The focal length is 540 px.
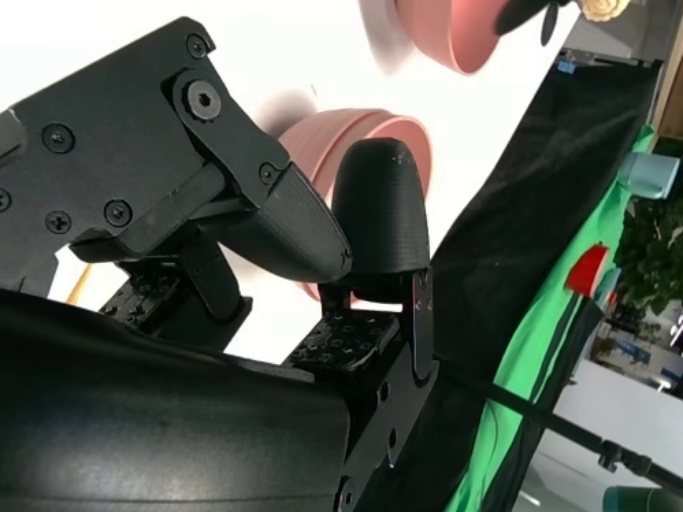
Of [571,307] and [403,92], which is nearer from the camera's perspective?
[403,92]

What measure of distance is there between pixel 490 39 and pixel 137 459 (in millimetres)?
424

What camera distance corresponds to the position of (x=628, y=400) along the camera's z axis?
1.516 metres

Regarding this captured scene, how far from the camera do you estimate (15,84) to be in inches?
7.93

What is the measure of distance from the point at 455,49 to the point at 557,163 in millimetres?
549

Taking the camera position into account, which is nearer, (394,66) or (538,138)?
(394,66)

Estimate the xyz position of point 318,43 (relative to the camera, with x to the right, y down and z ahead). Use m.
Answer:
(-0.014, -0.132, 0.338)

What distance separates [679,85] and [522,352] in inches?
47.20

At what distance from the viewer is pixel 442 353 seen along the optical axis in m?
0.792

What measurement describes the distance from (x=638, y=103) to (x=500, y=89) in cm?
46.0

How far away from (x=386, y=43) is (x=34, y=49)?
0.258 meters

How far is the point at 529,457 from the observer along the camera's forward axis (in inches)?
41.38

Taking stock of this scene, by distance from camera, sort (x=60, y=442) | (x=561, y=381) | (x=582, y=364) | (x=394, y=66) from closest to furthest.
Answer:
1. (x=60, y=442)
2. (x=394, y=66)
3. (x=561, y=381)
4. (x=582, y=364)

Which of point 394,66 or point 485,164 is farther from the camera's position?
point 485,164

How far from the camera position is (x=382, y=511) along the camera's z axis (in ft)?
2.567

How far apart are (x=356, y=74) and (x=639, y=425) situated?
1505 millimetres

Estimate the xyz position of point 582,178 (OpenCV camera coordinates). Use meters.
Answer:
(0.395, -0.127, 0.871)

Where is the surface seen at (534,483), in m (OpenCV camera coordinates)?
(0.534, 0.631, 1.450)

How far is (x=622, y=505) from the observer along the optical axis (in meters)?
1.051

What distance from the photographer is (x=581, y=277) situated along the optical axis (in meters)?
0.846

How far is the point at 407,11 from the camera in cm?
36.8

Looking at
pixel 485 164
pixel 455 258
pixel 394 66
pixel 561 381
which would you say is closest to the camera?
pixel 394 66

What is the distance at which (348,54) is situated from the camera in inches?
14.45
